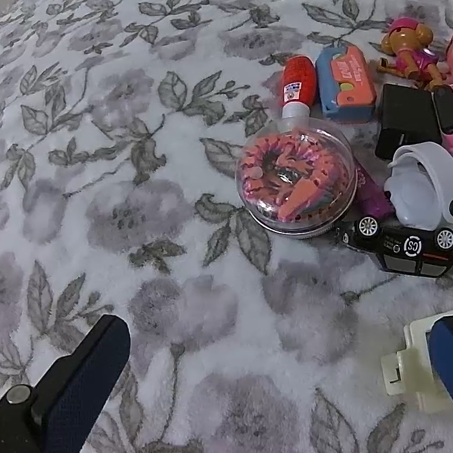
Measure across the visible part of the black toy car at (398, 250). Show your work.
Real size ≈ 2.5 cm
Edge pixels: (395, 272), (402, 225)
Size in pixels = √((402 − 395)² + (272 − 225)²) = 48 px
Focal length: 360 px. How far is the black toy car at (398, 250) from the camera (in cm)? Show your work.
Distance = focal length × real size / size in pixels = 360 × 2.5 / 48 = 18.8 cm
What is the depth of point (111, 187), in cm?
23.6
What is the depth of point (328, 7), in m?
0.317
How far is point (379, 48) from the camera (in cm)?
29.1
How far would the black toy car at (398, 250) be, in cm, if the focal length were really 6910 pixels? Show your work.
Distance = focal length × real size / size in pixels = 6910 × 2.5 / 48 = 359.9 cm
